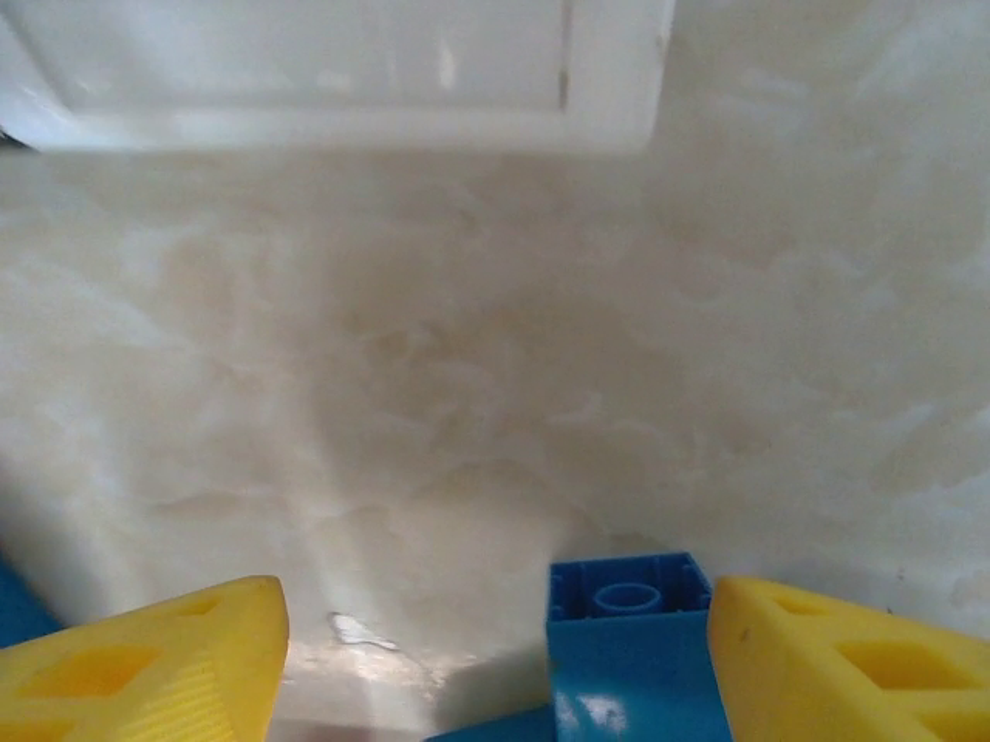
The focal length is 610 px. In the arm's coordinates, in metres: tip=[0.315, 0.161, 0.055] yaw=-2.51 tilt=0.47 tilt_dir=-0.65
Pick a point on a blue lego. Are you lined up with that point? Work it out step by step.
Blue lego: pixel (25, 619)
Spot straight below the gripper: (525, 533)
Offset right in the picture ≈ -0.119 m
Offset up in the picture ≈ -0.023 m
Picture right, in the arm's axes = (cos(yaw), sin(yaw)) = (cos(-2.51), sin(-2.51)) = (-0.807, -0.590)
Picture up, in the arm's axes = (-sin(yaw), cos(yaw)) = (0.590, -0.807)
Move = offset right × picture right + offset up × picture up = -0.119 × (-0.807, -0.590) + (-0.023) × (0.590, -0.807) = (0.082, 0.089) m
Target = tip + move = (0.315, 0.161) + (0.082, 0.089) = (0.397, 0.250) m
Distance to move = √(0.082² + 0.089²) = 0.121 m
Lined up (within 0.02 m)? 0.121 ≥ 0.02, so no
